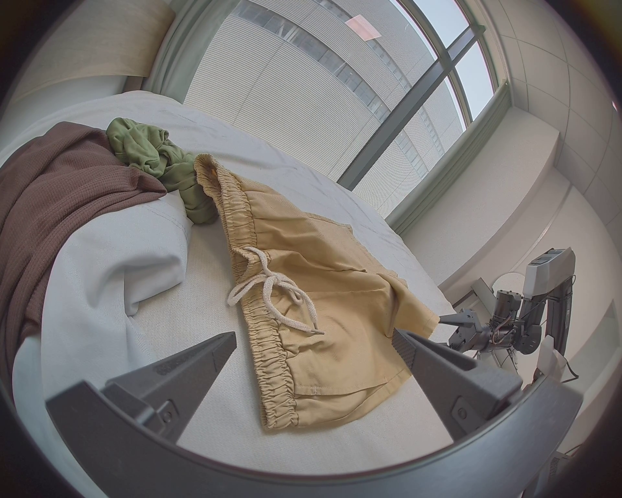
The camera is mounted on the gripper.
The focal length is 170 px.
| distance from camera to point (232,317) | 148 mm. |
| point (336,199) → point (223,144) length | 523 mm. |
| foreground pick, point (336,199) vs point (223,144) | Point (223,144). |
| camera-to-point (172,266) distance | 119 mm. |
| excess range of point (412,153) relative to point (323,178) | 308 mm. |
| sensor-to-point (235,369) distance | 116 mm. |
